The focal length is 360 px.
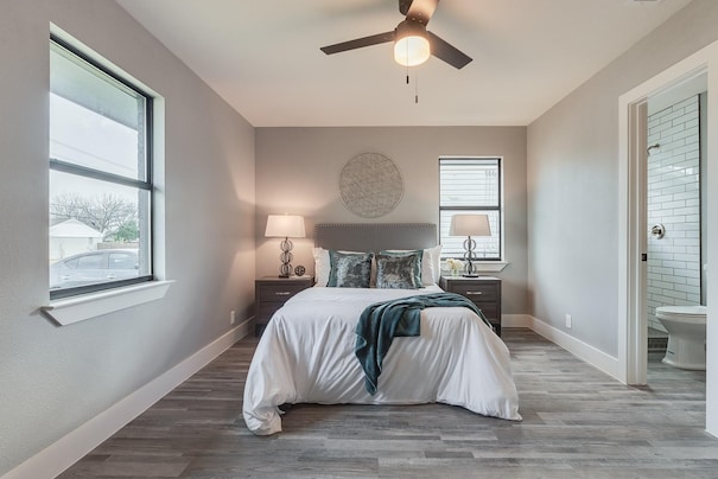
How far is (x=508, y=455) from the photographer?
190 cm

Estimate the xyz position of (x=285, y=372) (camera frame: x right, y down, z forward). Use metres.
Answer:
(-0.48, 0.87, 2.38)

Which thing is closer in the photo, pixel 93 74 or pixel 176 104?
pixel 93 74

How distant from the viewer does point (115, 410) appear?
2169 millimetres

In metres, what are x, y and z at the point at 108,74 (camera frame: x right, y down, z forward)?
(-1.56, -1.03, 2.25)

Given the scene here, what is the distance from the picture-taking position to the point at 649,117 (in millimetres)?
4221

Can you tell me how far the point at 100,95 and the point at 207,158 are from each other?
3.69ft

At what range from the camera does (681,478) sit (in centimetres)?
172

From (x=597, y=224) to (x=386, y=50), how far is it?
232 centimetres

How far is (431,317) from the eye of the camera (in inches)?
97.2

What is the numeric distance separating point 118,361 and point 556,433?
2.63 metres

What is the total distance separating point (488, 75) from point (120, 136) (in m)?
2.90

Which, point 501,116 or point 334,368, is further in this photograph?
point 501,116

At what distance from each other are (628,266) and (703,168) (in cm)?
182

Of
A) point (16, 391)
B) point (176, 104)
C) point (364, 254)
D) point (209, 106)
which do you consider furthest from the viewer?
point (364, 254)

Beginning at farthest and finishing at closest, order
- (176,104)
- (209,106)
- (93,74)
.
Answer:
1. (209,106)
2. (176,104)
3. (93,74)

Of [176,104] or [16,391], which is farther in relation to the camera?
[176,104]

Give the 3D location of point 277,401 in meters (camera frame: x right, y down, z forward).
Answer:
(-0.50, 0.98, 2.20)

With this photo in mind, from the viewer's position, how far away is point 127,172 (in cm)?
245

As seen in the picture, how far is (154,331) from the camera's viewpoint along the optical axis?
2557 millimetres

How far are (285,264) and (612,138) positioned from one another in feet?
11.3

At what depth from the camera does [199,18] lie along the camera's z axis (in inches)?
90.8

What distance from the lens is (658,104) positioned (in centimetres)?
385
